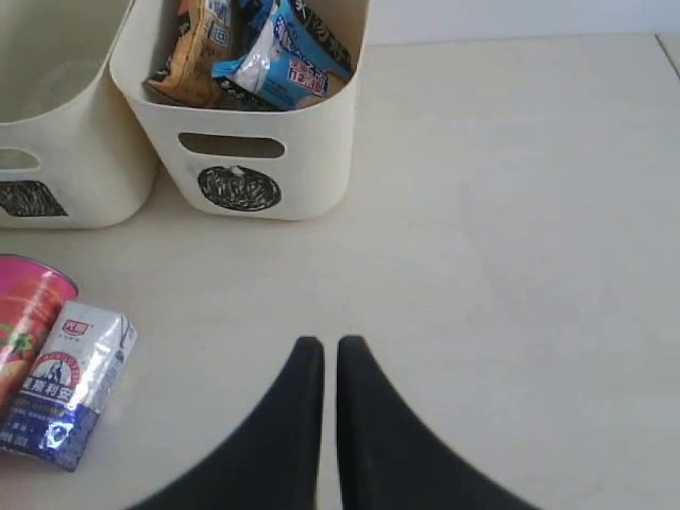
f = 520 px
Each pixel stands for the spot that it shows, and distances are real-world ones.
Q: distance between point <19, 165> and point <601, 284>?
approximately 463 millimeters
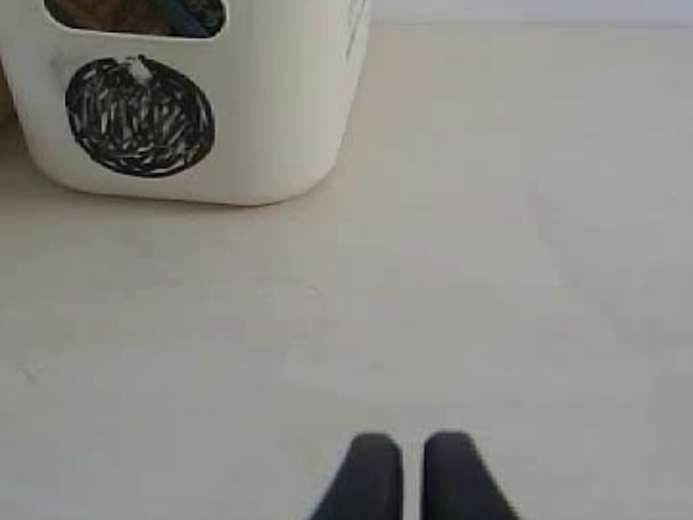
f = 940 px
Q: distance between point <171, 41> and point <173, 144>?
approximately 55 millimeters
